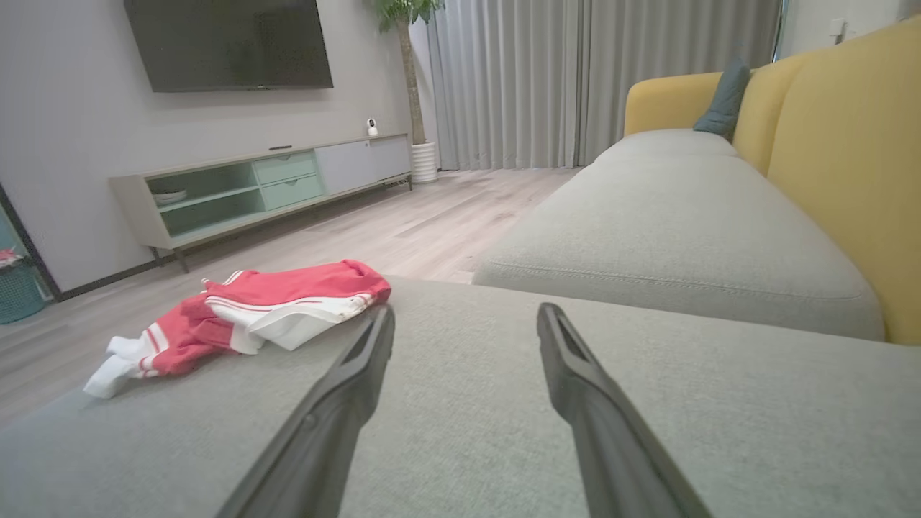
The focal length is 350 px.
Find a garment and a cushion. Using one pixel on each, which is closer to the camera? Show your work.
Garment: at (247, 303), depth ~ 36.2 cm
Cushion: at (778, 407), depth ~ 20.9 cm
Compare the depths: 20.9 < 36.2
Closer: cushion
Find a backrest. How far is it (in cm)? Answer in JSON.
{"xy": [845, 157], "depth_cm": 60.0}
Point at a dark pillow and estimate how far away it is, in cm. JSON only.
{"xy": [717, 121], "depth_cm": 180.7}
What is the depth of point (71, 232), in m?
1.601
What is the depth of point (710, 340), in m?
0.285
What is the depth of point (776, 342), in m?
0.276
